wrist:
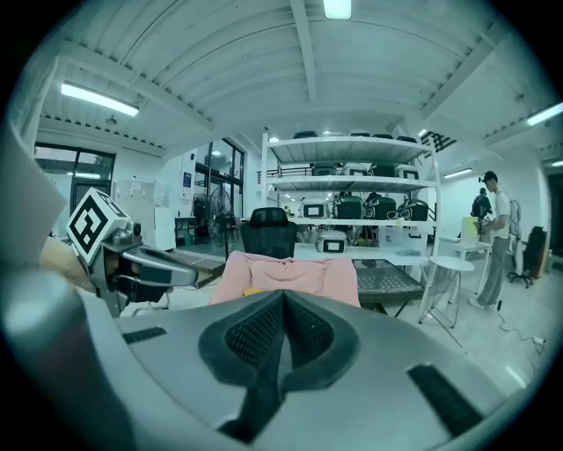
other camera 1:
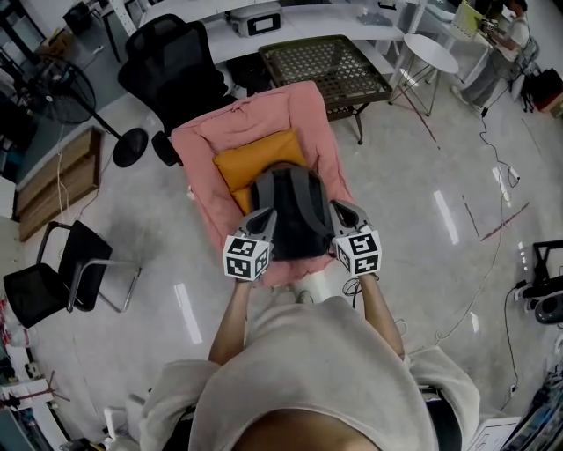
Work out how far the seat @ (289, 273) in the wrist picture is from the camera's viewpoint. 2.0 feet
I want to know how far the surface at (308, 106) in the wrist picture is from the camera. 5.5 feet
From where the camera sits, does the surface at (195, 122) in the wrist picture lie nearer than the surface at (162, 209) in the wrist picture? Yes
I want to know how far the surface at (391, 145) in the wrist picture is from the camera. 3.6 feet
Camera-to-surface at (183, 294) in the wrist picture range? 5.6 feet
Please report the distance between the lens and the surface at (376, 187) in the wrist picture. 4.6 feet
